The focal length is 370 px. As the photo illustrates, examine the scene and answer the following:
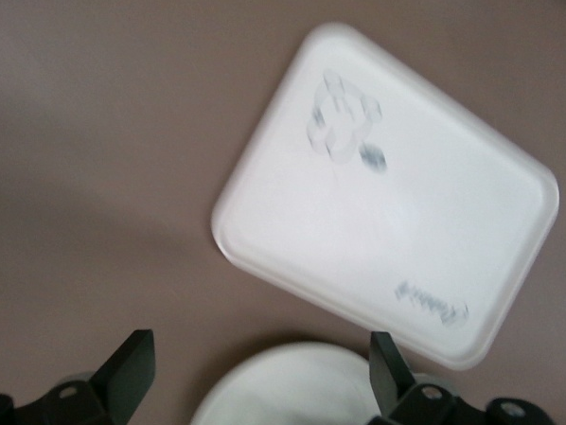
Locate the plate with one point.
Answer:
(291, 390)

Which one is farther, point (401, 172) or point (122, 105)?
point (401, 172)

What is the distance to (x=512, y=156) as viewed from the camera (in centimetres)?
36.3

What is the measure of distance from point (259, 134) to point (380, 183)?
117 mm

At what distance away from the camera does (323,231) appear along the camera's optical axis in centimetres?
32.4

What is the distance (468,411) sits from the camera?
0.342ft

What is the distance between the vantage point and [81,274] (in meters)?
0.291

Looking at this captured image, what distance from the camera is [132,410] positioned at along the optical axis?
0.131 m

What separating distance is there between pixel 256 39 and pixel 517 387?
0.444 meters

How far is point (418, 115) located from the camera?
1.100 ft

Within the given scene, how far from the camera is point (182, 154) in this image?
0.980 feet

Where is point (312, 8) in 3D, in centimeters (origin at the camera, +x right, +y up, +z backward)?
(2.5, 17.4, -31.0)

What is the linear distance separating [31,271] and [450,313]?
37.5cm

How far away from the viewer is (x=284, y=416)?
0.334 meters

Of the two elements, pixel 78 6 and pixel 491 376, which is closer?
pixel 78 6

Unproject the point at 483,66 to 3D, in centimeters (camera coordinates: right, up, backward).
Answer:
(19.2, 14.0, -34.9)

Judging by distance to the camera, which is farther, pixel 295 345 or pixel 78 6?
pixel 295 345
